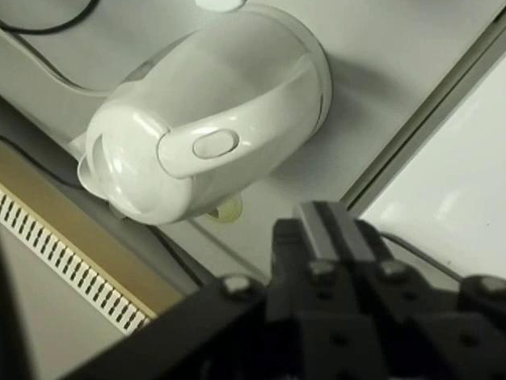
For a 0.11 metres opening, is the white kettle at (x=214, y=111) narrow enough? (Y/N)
N.

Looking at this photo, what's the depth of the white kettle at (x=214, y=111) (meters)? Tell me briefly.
Close to 0.491 metres.

